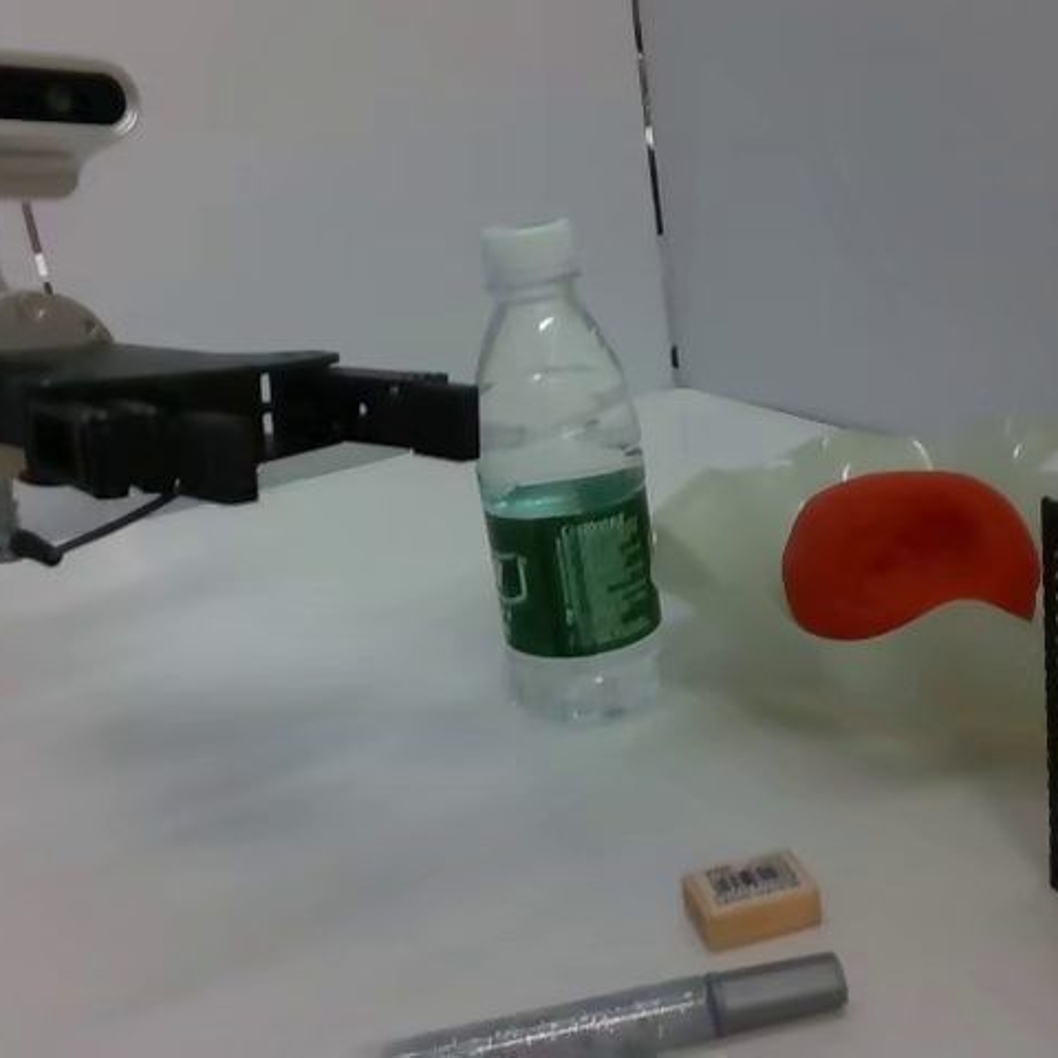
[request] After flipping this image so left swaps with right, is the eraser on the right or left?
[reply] Left
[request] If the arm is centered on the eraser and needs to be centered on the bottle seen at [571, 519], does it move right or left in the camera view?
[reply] Left
